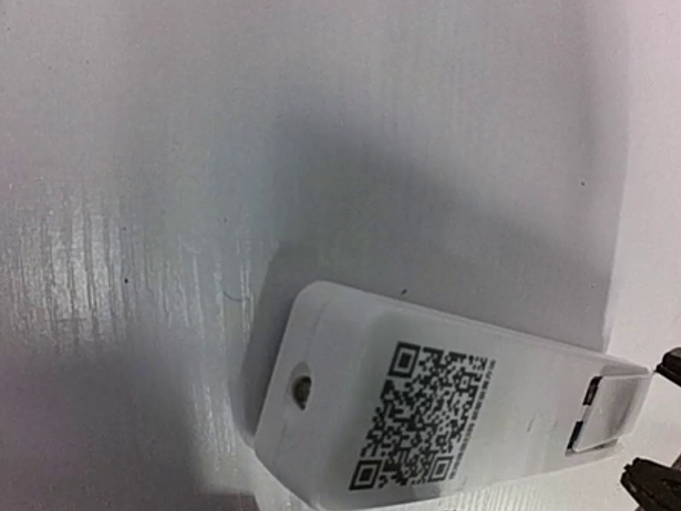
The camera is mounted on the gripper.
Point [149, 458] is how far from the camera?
about 77 mm
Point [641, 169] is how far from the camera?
about 177 mm
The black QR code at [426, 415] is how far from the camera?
about 85 mm
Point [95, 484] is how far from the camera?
about 72 mm
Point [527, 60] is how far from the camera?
about 120 mm
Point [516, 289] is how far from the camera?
about 133 mm
